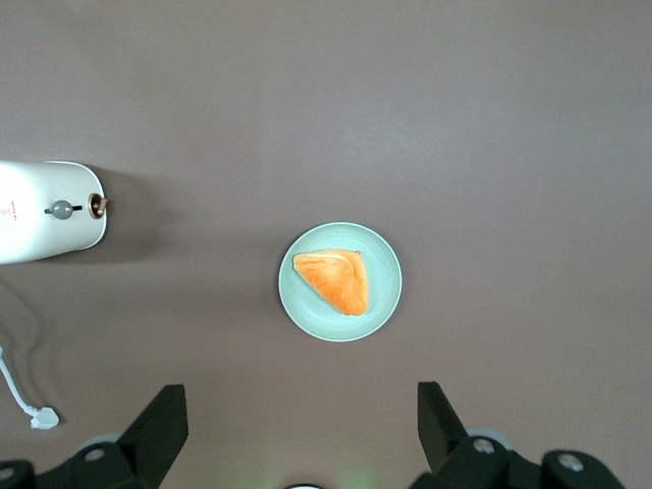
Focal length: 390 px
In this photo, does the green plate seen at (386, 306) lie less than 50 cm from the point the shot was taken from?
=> no
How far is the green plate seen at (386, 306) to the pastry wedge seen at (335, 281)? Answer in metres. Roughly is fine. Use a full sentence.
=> The distance from the green plate seen at (386, 306) to the pastry wedge seen at (335, 281) is 0.10 m.
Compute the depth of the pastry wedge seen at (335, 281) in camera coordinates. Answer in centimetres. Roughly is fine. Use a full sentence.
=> The distance from the camera to the pastry wedge seen at (335, 281) is 62 cm.
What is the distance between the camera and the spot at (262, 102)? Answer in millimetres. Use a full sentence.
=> The spot at (262, 102) is at a depth of 609 mm.
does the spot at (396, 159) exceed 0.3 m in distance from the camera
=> yes
